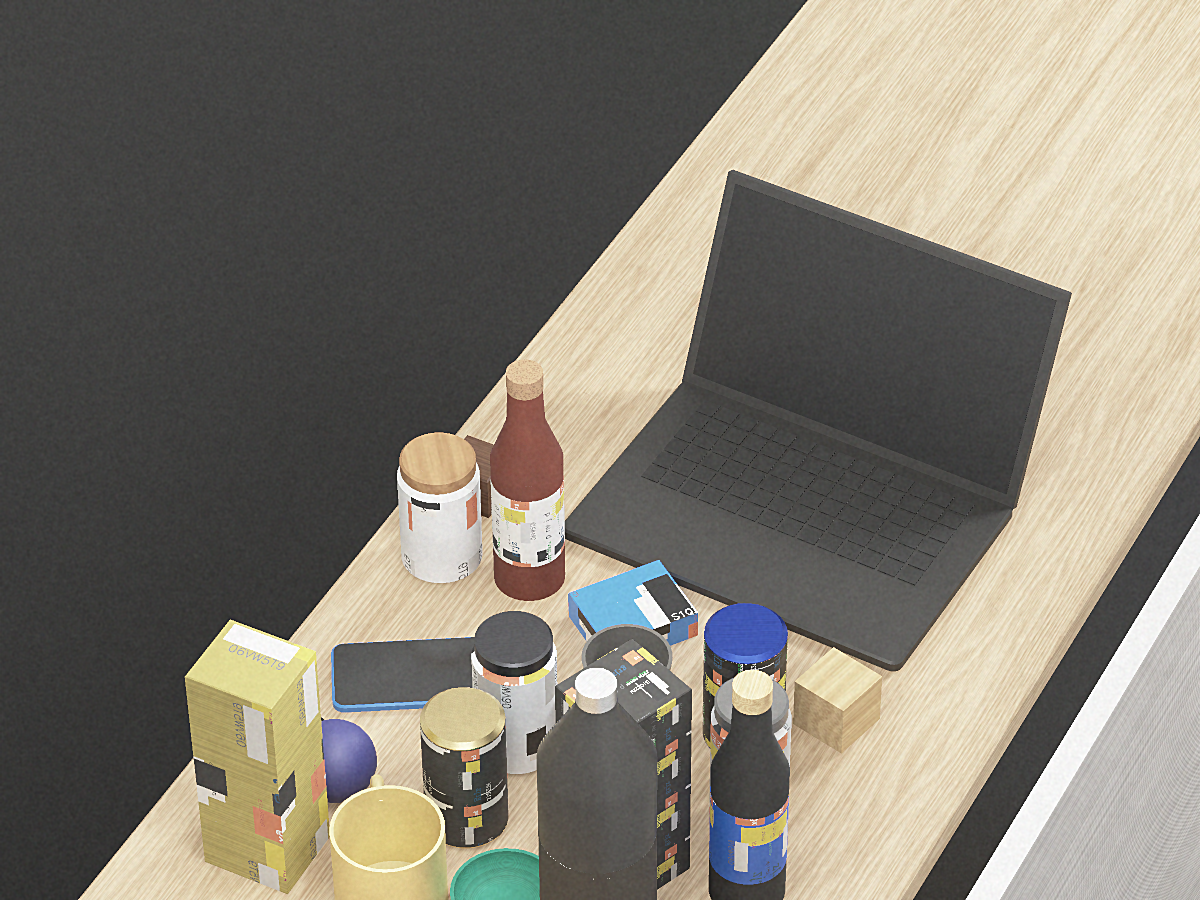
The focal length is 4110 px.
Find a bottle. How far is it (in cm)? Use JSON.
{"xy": [749, 800], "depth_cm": 308.7}
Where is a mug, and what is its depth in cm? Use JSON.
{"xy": [388, 846], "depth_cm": 320.8}
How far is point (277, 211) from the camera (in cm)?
496.6
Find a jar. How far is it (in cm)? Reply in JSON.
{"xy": [518, 680], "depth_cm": 321.3}
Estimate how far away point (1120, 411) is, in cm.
359.8
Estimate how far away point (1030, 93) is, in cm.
392.3
